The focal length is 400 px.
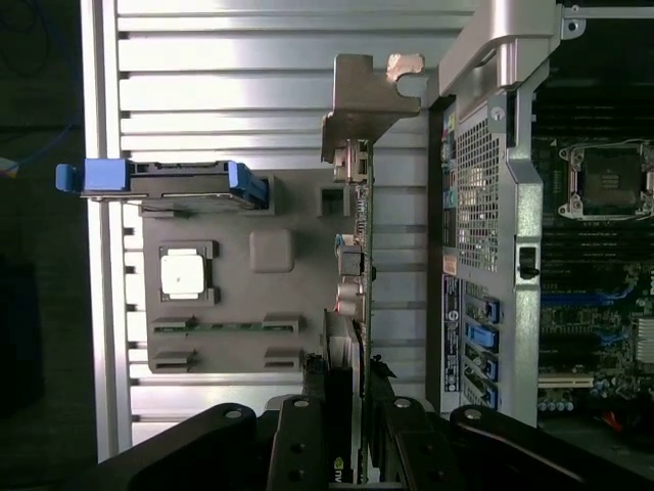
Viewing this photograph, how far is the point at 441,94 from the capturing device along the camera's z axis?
0.35 metres

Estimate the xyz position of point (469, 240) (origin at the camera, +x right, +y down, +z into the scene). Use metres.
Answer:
(0.117, -0.008, 0.329)

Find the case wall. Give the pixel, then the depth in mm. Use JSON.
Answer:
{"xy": [484, 204], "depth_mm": 297}

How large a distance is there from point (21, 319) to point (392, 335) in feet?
4.46

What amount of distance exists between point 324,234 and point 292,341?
0.11 m

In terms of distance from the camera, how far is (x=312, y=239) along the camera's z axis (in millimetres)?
412

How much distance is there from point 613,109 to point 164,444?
47.3 centimetres

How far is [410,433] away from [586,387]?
0.40 meters

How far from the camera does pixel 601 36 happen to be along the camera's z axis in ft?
0.89

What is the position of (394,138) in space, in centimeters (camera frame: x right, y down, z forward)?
(7.1, -11.4, 41.2)

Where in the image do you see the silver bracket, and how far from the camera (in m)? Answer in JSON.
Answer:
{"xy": [367, 96], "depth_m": 0.110}

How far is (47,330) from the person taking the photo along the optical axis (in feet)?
4.19

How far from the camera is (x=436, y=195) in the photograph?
0.40 metres

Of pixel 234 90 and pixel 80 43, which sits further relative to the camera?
pixel 80 43

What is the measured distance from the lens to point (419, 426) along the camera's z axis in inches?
3.69

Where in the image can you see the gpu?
(365, 256)

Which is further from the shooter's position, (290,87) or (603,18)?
(290,87)

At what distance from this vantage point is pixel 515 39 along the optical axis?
0.804ft

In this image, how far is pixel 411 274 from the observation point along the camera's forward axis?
1.375 feet

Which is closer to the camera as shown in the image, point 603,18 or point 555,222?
point 603,18
